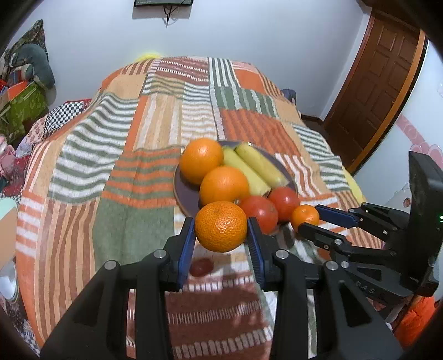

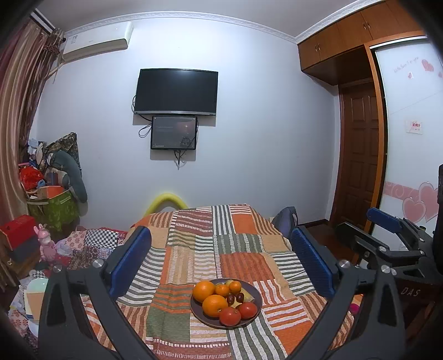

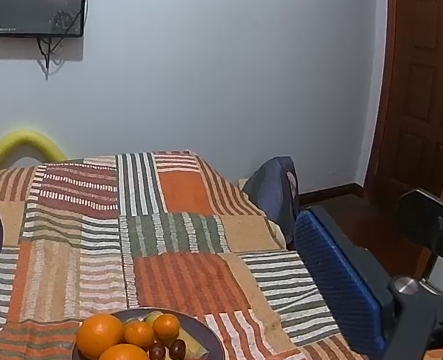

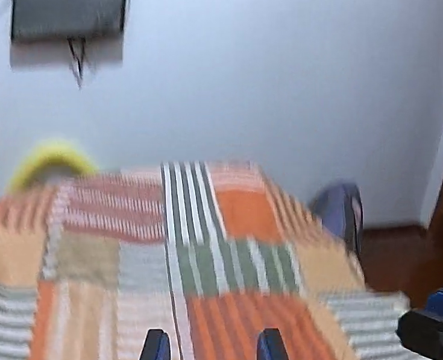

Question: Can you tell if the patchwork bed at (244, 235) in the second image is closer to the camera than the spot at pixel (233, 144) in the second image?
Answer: Yep.

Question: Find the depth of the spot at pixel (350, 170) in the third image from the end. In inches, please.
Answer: 68.0 inches.

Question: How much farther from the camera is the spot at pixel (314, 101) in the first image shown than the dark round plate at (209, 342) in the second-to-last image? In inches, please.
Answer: 50.4 inches.

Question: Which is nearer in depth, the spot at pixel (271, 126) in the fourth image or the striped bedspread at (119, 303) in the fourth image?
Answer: The striped bedspread at (119, 303) in the fourth image.

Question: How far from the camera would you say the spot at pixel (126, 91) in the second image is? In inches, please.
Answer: 48.6 inches.

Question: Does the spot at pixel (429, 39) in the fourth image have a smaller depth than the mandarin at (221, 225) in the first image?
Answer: Nope.

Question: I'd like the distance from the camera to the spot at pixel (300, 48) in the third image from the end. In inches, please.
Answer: 59.5 inches.

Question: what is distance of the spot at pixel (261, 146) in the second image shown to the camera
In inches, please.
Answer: 65.8 inches.

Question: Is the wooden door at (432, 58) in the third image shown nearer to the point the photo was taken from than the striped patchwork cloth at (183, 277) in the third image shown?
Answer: Nope.

